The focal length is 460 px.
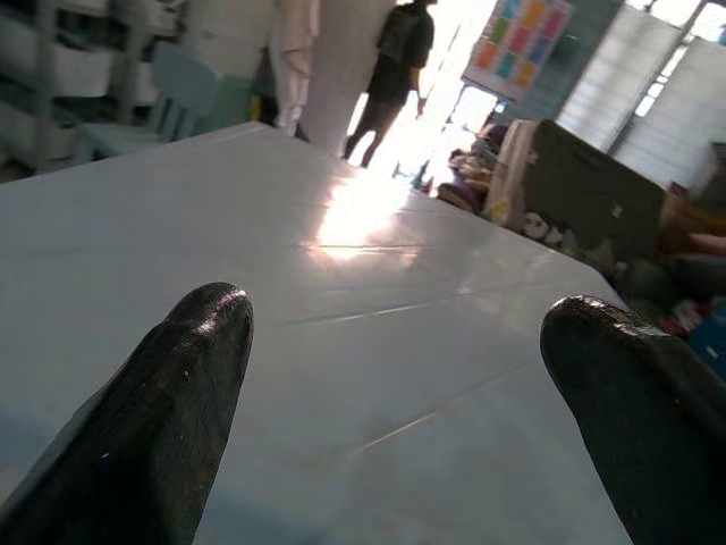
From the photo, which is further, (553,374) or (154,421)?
(553,374)

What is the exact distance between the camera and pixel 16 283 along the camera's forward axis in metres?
0.291

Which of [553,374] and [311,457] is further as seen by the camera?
[311,457]

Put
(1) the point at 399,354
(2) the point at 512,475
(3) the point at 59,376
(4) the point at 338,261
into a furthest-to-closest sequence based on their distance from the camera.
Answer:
(4) the point at 338,261 > (1) the point at 399,354 > (2) the point at 512,475 > (3) the point at 59,376

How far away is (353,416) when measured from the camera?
0.299 meters

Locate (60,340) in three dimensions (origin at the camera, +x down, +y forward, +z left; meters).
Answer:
(0.041, 0.264, 0.177)

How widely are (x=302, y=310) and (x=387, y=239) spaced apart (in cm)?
26.1

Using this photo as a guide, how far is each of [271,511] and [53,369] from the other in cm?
13.9

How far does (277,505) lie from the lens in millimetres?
223

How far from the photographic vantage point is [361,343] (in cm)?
37.5

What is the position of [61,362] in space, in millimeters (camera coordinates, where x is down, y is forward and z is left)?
(51, 250, 167)

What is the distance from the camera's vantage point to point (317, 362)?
33.1 centimetres

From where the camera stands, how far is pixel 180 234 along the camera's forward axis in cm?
41.6

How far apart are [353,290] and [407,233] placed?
246 millimetres

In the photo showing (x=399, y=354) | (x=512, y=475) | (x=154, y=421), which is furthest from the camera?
(x=399, y=354)

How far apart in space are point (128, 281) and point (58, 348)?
3.32 inches

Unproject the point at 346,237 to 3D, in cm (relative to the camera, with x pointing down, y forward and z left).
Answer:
(-3.8, 56.3, 2.6)

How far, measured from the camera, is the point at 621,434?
76 mm

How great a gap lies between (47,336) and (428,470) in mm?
237

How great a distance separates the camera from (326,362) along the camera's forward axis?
0.335m

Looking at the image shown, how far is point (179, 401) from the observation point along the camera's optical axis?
0.214ft

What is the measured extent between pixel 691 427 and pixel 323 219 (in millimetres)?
541
